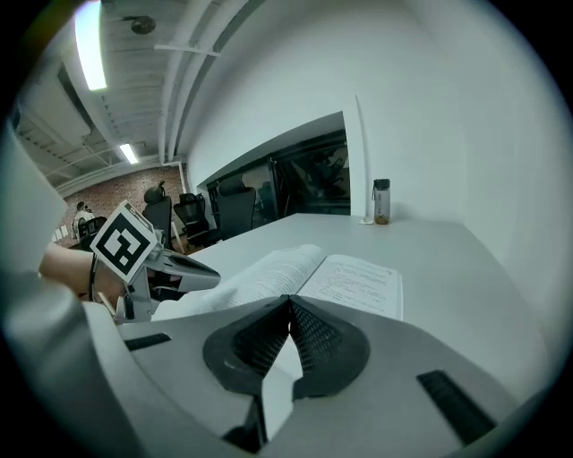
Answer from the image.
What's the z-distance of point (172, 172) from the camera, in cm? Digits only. 291.9
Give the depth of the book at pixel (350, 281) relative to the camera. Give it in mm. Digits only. 228
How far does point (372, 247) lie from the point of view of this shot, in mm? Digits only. 361
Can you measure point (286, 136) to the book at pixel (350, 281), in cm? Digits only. 107.9
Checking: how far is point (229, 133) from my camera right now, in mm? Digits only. 1310
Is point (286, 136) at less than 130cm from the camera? Yes.
